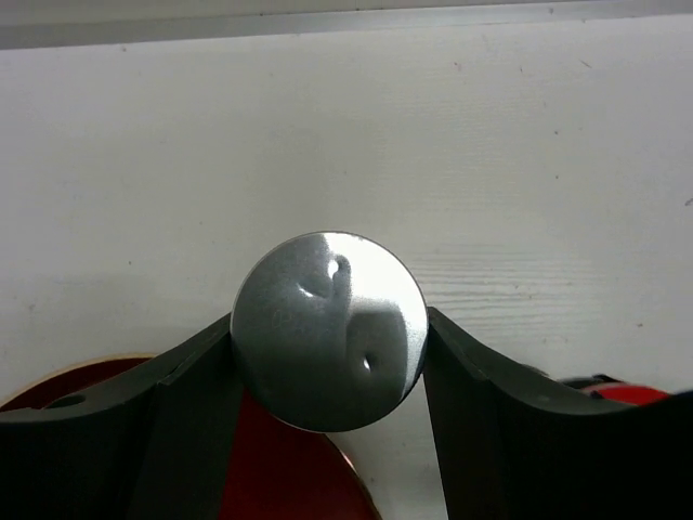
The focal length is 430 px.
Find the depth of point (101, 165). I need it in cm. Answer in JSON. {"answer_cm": 30.3}
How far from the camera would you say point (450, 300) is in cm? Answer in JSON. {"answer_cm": 27.6}
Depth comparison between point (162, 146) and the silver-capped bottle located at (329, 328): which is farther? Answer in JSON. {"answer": "point (162, 146)"}
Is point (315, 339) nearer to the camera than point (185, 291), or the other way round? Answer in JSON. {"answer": "point (315, 339)"}
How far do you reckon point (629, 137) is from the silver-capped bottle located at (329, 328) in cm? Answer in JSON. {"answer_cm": 28.3}
